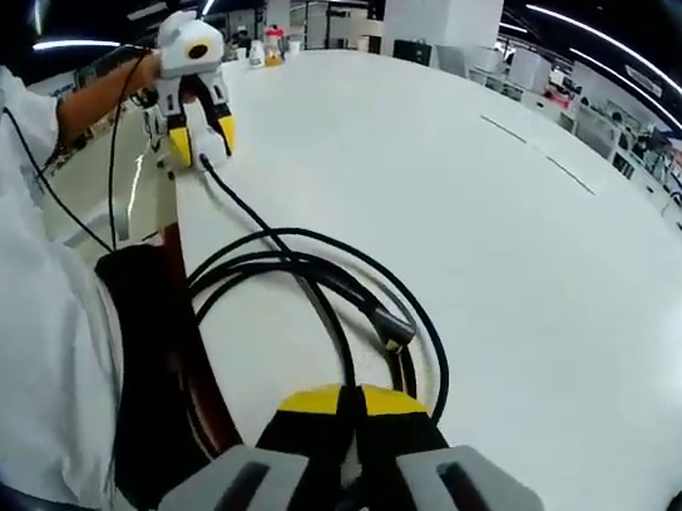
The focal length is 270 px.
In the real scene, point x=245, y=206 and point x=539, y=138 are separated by 64.6 cm, point to point.
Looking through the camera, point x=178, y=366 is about 24.7 cm away.
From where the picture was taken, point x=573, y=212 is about 24.9 cm away.
